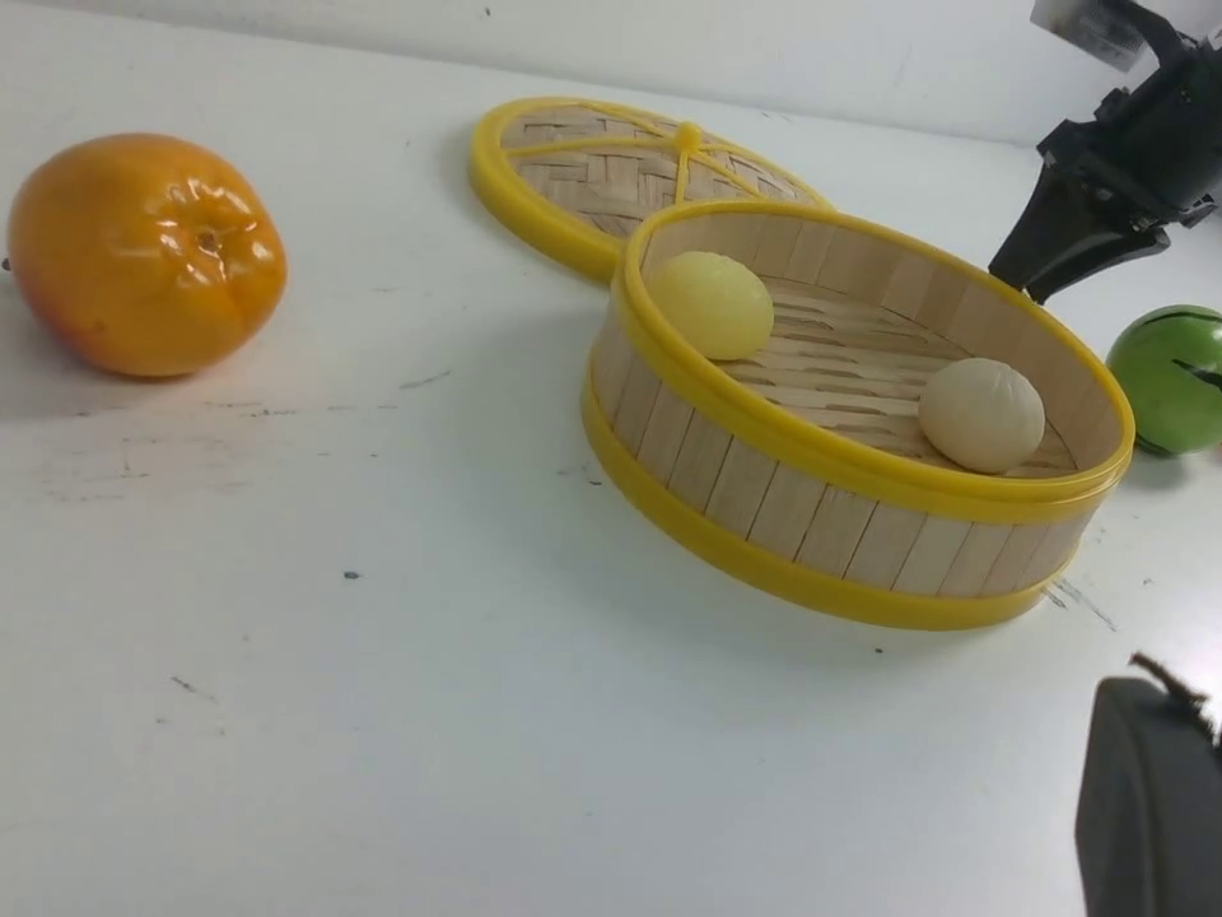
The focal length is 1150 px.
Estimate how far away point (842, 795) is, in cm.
34.6
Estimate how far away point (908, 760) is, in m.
0.37
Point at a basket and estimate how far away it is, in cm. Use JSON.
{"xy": [764, 450], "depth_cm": 39.0}
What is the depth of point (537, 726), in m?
0.33
